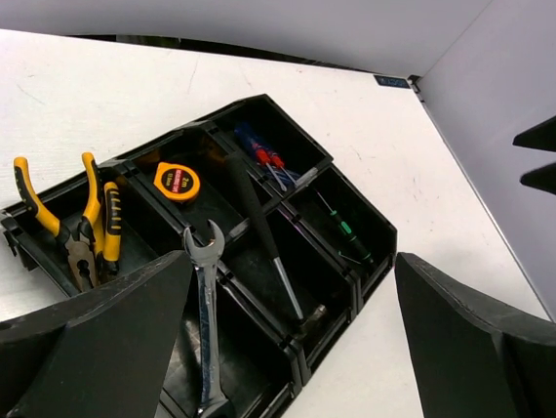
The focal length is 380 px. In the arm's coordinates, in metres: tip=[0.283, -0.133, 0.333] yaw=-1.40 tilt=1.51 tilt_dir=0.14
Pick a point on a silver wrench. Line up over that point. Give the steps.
Silver wrench: at (216, 404)
Going straight down, the gripper lands at: (158, 396)
Gap right in the image ~ 0.054 m
Gap up in the image ~ -0.006 m
Image right, in the arm's axes = (cos(yaw), sin(yaw)) = (cos(-1.40), sin(-1.40)) = (0.170, -0.985)
Image up, in the arm's axes = (-sin(yaw), cos(yaw)) = (0.985, 0.170)
Move = gap right * image right + gap up * image up = 0.054 * (0.170, -0.985) + (-0.006) * (0.985, 0.170) = (0.003, -0.054) m
Goal = tip + move = (0.283, -0.133) + (0.003, -0.054) = (0.286, -0.187) m
Distance to move = sqrt(0.003**2 + (-0.054)**2) = 0.054 m
Already lined up (within 0.02 m)? 0.054 >= 0.02, so no
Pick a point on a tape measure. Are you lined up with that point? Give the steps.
Tape measure: at (177, 180)
Going straight down, the gripper lands at: (158, 396)
Gap right in the image ~ -0.037 m, after correcting for the viewing angle (in raw pixels, the point is right of the landing spot)
Gap up in the image ~ 0.246 m
Image right, in the arm's axes = (cos(yaw), sin(yaw)) = (cos(-1.40), sin(-1.40)) = (0.170, -0.985)
Image up, in the arm's axes = (-sin(yaw), cos(yaw)) = (0.985, 0.170)
Move = gap right * image right + gap up * image up = -0.037 * (0.170, -0.985) + 0.246 * (0.985, 0.170) = (0.236, 0.078) m
Goal = tip + move = (0.283, -0.133) + (0.236, 0.078) = (0.519, -0.055) m
Distance to move = sqrt(0.236**2 + 0.078**2) = 0.249 m
Lined up (within 0.02 m)? 0.249 >= 0.02, so no
